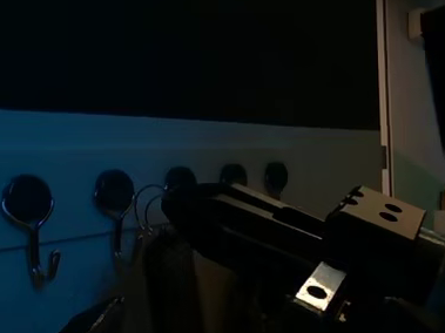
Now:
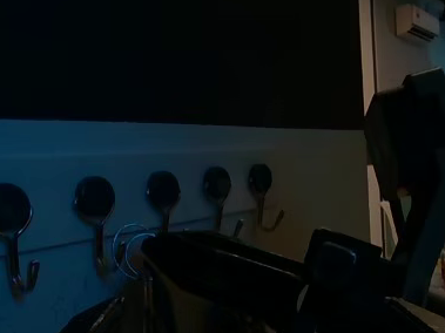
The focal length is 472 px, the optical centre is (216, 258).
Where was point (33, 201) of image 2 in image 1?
[54, 192]
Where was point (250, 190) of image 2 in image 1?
[266, 188]
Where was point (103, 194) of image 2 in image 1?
[123, 187]
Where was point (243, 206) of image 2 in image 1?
hidden
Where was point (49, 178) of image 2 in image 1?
[71, 170]
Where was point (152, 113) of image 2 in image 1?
[171, 108]
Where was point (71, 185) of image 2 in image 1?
[91, 178]
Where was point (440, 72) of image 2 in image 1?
moved
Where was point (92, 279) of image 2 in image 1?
[110, 272]
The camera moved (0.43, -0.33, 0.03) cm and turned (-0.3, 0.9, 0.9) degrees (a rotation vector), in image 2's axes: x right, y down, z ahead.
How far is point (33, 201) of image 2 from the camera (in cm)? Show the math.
Match in image 1: (54, 192)
Lens distortion: small
Corrected for the turn = (54, 192) rotated by (0.3, -0.9, -0.9) degrees = (44, 192)
Parallax in x = 44 - 33 = 11 px
Pixels from centre = 44 - 216 = -172 px
Depth = (focal length * move right - pixels from centre * move ahead) / parallax = (472 * 0.43 - (-172) * 0.03) / 11 = (202.96 - (-5.16)) / 11 = 208.12 / 11 = 18.9 cm
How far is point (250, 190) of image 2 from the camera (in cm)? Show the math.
Match in image 1: (266, 188)
Lens distortion: small
Corrected for the turn = (266, 188) rotated by (0.3, -0.9, -0.9) degrees = (257, 185)
Parallax in x = 257 - 250 = 7 px, too small to triangulate
Estimated depth: about 28.9 cm
